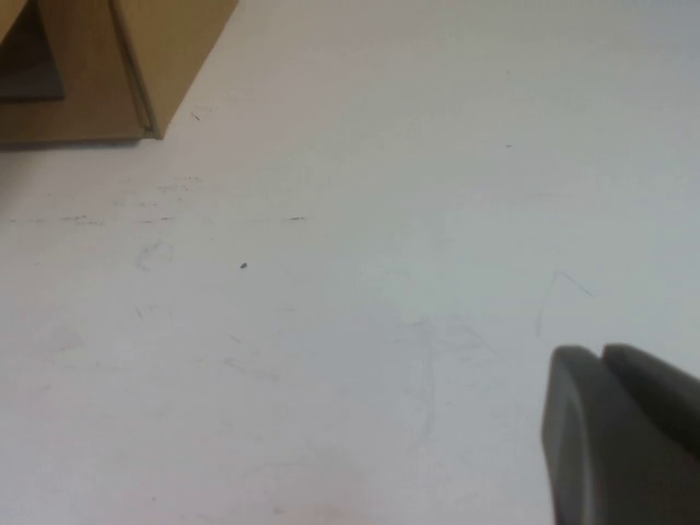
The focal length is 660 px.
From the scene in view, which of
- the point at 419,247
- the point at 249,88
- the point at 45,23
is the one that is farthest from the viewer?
the point at 249,88

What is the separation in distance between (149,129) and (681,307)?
1.140ft

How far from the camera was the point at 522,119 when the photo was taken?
0.444 m

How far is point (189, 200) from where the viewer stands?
405mm

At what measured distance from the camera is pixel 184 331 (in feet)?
1.044

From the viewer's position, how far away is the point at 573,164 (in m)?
0.398

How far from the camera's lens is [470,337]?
29.9 cm

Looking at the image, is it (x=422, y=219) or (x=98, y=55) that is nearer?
(x=422, y=219)

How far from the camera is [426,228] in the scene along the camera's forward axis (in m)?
0.363

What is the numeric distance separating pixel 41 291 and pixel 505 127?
30.1 centimetres

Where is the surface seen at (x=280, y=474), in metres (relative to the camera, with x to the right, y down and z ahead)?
(-0.023, 0.076, 0.255)

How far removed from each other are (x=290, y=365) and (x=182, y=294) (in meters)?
0.079

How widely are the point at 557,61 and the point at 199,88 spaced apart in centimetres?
27.7

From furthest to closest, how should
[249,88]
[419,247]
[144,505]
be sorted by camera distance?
[249,88], [419,247], [144,505]

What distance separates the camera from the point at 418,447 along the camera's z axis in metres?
0.258

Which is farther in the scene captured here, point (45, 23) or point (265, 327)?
point (45, 23)

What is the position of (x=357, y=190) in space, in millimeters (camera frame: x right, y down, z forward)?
(10, -52, 397)

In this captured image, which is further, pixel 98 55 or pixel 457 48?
pixel 457 48

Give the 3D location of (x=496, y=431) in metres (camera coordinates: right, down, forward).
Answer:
(0.061, 0.061, 0.260)

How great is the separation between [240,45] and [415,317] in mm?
374

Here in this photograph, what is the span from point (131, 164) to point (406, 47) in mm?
249

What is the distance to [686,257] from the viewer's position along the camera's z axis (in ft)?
1.072

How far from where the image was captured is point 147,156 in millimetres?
451
